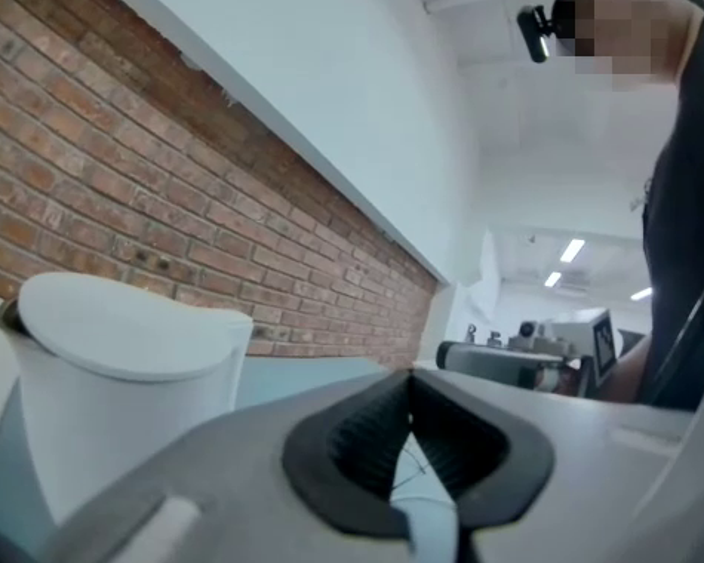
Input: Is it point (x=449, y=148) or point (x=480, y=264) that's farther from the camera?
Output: point (x=480, y=264)
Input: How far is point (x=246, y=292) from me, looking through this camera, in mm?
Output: 691 mm
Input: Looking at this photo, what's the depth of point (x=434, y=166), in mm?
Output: 1184 mm
